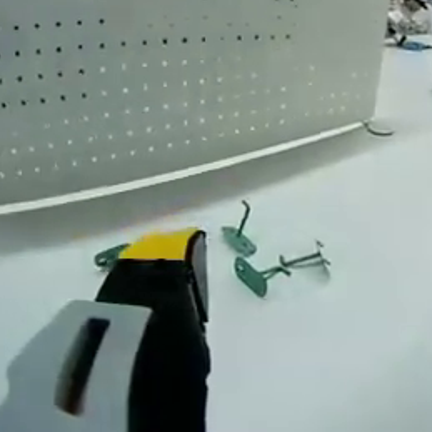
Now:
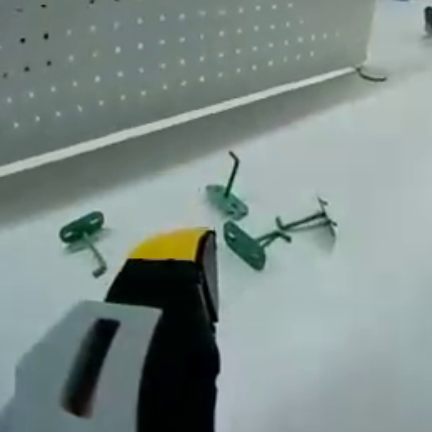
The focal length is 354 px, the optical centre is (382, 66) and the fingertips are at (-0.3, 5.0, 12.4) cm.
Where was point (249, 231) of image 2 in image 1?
[256, 265]
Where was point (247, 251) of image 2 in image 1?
[254, 282]
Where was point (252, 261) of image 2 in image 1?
[257, 290]
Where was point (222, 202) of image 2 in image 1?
[235, 241]
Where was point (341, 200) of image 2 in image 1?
[338, 245]
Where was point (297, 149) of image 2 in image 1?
[304, 198]
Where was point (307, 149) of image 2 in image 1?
[313, 198]
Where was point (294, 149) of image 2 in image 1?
[301, 198]
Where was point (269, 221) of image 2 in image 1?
[274, 258]
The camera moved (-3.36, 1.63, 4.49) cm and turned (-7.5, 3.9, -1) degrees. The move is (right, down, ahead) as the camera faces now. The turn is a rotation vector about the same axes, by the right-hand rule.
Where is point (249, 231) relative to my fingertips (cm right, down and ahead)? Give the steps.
Same point in image 1: (256, 265)
Lens distortion: too large to triangulate
Depth by eye ≈ 24.4 cm
Right of the camera ≈ -10.5 cm
Down from the camera ≈ 13.0 cm
From the fingertips = (right, down, depth) - fingertips = (-10.5, 13.0, 24.4) - (-0.3, 5.0, 12.4) = (-10.2, 8.0, 12.0) cm
Between the fingers? no
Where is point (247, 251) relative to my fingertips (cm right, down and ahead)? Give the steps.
Same point in image 1: (254, 282)
Lens distortion: too large to triangulate
Depth by eye ≈ 21.3 cm
Right of the camera ≈ -9.6 cm
Down from the camera ≈ 13.1 cm
From the fingertips = (right, down, depth) - fingertips = (-9.6, 13.1, 21.3) - (-0.3, 5.0, 12.4) = (-9.3, 8.1, 8.9) cm
Between the fingers? no
